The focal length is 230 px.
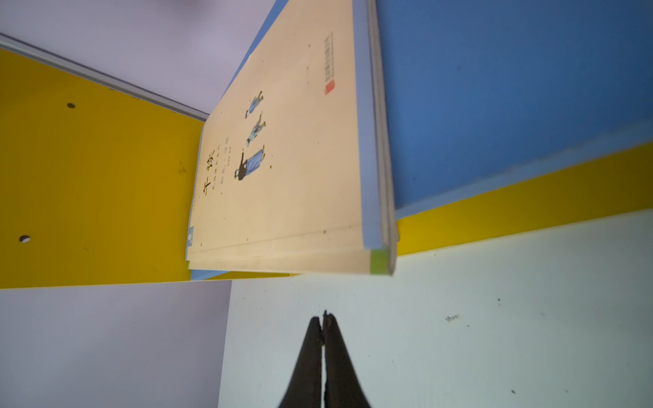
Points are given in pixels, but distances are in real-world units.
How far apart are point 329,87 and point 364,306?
0.21m

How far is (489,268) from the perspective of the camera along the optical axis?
0.17m

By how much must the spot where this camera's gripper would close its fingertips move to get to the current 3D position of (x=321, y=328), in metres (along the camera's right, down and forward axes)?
(0.000, -0.006, -0.011)

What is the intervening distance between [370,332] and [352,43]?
23.7 centimetres

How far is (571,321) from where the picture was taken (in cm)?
13.3

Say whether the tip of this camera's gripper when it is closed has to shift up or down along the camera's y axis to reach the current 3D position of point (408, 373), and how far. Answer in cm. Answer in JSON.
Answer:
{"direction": "down", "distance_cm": 9.2}

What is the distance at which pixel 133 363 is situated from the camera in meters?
0.45

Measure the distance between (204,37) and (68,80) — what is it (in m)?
0.20

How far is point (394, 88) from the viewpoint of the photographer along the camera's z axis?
2.94 inches

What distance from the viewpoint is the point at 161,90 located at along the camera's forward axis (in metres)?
0.48

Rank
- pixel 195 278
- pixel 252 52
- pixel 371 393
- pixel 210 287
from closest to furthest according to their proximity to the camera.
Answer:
pixel 252 52, pixel 371 393, pixel 195 278, pixel 210 287

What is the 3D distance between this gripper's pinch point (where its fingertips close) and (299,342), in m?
0.26

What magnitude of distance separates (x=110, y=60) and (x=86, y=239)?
371 mm

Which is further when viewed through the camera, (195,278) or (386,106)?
(195,278)

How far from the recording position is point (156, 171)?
0.870 feet

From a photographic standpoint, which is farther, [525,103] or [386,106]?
[386,106]

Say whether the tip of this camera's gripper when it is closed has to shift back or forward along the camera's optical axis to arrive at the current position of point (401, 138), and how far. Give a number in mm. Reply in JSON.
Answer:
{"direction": "back", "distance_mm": 24}

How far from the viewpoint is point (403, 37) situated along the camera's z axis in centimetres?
7.5

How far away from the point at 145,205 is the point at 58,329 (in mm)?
368

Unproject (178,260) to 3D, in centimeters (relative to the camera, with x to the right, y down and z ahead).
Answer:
(-15.8, 6.3, 25.5)

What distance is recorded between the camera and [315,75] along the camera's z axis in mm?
111

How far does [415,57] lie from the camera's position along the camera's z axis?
7.0 cm

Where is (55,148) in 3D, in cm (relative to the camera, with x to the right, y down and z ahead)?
(-25.1, -4.5, 21.6)

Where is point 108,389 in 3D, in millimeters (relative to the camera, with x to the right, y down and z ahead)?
(-390, 327, 421)

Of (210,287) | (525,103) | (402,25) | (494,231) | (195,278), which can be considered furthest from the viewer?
(210,287)

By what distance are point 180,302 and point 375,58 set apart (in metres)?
0.59

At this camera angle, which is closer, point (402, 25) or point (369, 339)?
point (402, 25)
